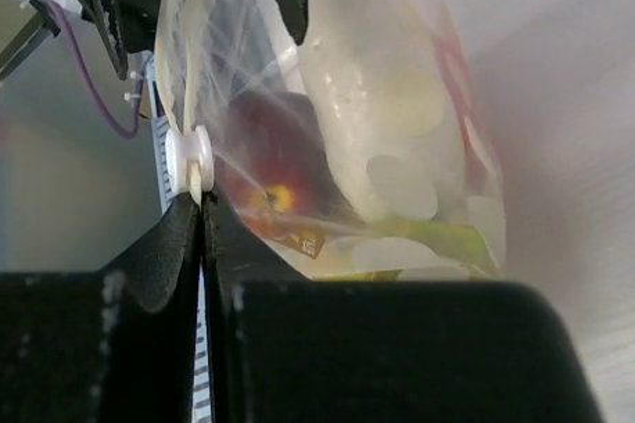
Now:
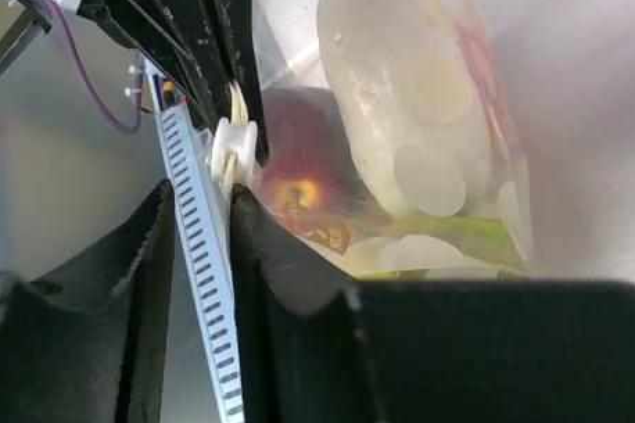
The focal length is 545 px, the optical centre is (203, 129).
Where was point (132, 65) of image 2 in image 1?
[133, 71]
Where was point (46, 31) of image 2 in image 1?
[55, 34]
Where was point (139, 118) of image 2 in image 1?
[136, 123]
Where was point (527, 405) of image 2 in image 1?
on the gripper
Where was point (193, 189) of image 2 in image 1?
hidden
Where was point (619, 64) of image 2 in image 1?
[598, 79]
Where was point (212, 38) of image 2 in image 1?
moved
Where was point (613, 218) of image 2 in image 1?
[587, 229]
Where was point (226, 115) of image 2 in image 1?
moved
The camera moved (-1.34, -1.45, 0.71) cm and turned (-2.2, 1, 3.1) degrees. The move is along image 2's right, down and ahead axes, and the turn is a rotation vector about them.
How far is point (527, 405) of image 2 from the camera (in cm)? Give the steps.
Same point in image 1: it moves with the camera, so can't triangulate
Depth by eye ≈ 3.0 cm
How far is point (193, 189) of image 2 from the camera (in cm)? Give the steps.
Same point in image 1: hidden, so can't triangulate
Depth by eye ≈ 46.3 cm
